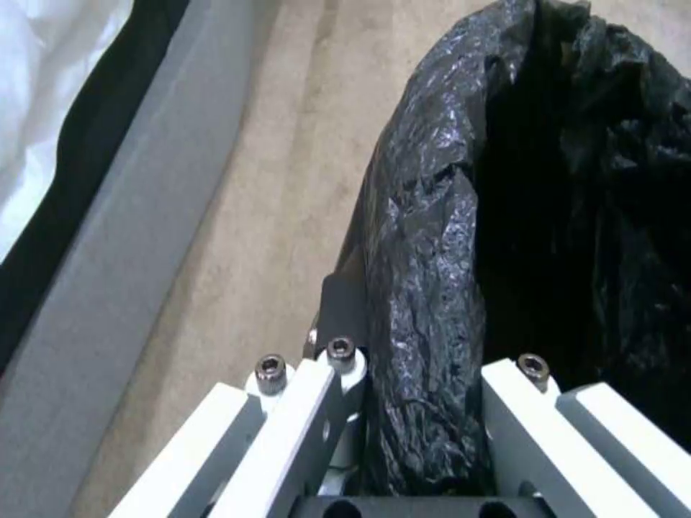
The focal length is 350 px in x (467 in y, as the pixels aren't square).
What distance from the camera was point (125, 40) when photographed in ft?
1.471

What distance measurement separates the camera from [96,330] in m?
0.437

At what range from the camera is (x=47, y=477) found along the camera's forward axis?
1.311ft

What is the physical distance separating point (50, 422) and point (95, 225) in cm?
17.3

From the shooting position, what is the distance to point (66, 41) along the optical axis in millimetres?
328

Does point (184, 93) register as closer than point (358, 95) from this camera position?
Yes

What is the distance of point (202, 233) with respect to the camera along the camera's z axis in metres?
0.622

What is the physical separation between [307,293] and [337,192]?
0.528 ft

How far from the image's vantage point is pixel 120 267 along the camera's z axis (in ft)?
1.520

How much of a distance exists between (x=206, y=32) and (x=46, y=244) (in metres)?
0.387

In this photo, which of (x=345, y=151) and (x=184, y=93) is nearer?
(x=184, y=93)

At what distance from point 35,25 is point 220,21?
0.412 meters

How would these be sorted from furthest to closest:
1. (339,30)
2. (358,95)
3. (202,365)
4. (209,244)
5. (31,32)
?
(339,30) > (358,95) > (209,244) > (202,365) > (31,32)

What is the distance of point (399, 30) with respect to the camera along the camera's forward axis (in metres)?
0.840

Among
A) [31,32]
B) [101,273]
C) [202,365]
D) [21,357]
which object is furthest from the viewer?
[202,365]

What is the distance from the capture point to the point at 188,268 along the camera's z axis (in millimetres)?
593

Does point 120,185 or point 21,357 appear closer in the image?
point 21,357

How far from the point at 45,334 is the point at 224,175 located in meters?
0.369

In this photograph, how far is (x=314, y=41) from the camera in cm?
85.6

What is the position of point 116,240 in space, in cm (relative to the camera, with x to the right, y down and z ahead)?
(-29.7, -1.9, 44.9)

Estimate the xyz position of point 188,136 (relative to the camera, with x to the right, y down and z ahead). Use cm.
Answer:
(-26.1, -15.3, 57.3)

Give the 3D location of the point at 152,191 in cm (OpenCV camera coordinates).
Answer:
(-28.1, -7.5, 50.3)

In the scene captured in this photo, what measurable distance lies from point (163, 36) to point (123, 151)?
0.548ft
